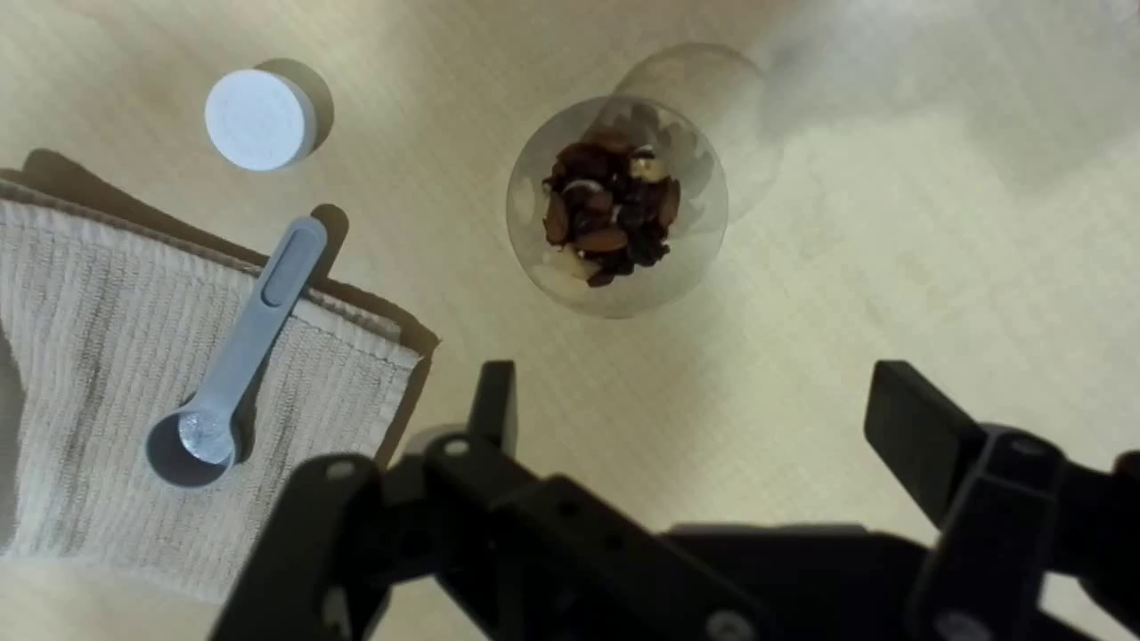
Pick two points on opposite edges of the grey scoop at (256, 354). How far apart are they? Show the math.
Actual size ≈ 13.0 cm
Edges: (170, 483), (313, 272)
Size in pixels = sqrt((313 - 170)^2 + (483 - 272)^2) = 255 px
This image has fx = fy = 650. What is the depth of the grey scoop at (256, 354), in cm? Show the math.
Distance = focal length * actual size / size in pixels = 650 * 13.0 / 255 = 33.1 cm
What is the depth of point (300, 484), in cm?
10.5
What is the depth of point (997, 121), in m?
0.33
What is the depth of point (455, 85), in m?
0.31
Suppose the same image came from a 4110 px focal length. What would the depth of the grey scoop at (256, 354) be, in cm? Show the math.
Distance = focal length * actual size / size in pixels = 4110 * 13.0 / 255 = 209.5 cm
